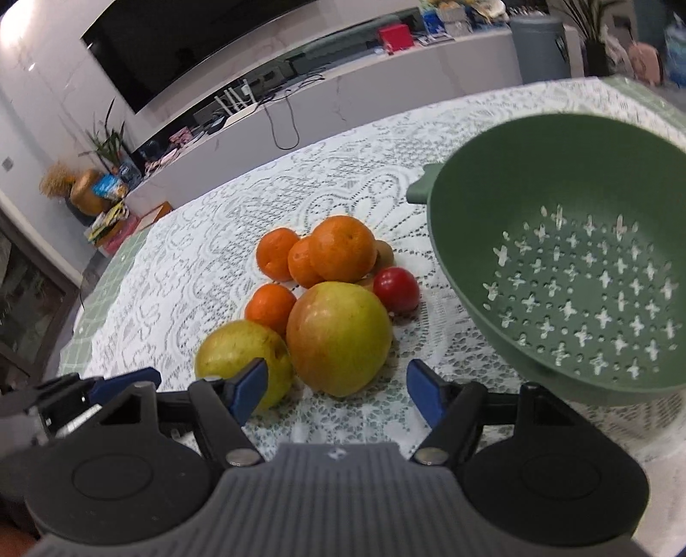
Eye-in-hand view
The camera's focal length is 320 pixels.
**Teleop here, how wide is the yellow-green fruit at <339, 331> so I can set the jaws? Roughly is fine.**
Best guess: 59 millimetres.

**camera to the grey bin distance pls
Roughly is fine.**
Close to 805 millimetres.

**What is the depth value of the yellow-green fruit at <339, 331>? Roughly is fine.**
167 millimetres, roughly.

